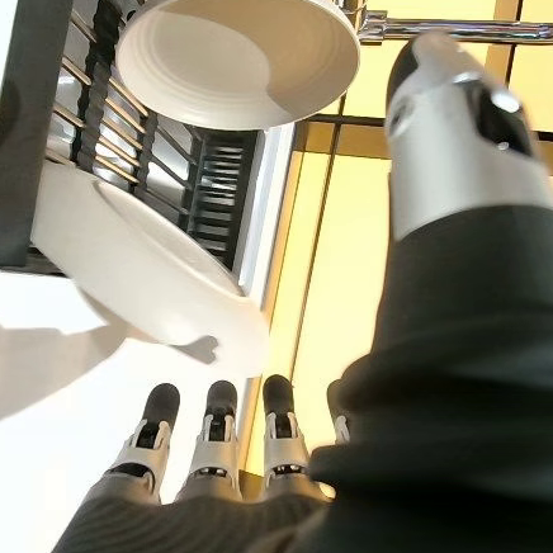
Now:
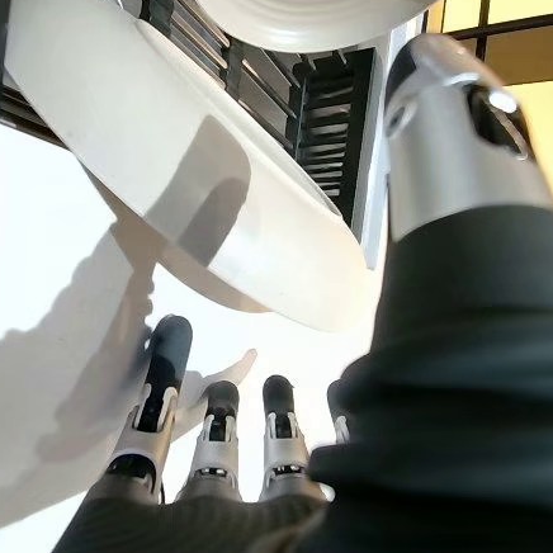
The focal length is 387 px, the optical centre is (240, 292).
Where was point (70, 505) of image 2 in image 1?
[45, 496]
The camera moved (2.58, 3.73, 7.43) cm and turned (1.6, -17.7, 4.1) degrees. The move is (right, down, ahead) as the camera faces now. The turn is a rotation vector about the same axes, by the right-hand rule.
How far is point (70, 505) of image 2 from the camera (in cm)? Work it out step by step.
Match in image 1: (45, 496)
Lens distortion: small
With the camera's turn undone = (45, 496) rotated by (-1.6, 17.7, -4.1) degrees = (190, 499)
Parallax in x = 190 - 70 = 120 px
Pixels from centre = 190 - 240 = -50 px
Depth = (focal length × move right - pixels from centre × move ahead) / parallax = (387 × 2.58 - (-50) × 7.43) / 120 = (998.46 - (-371.5)) / 120 = 1369.96 / 120 = 11.4 cm
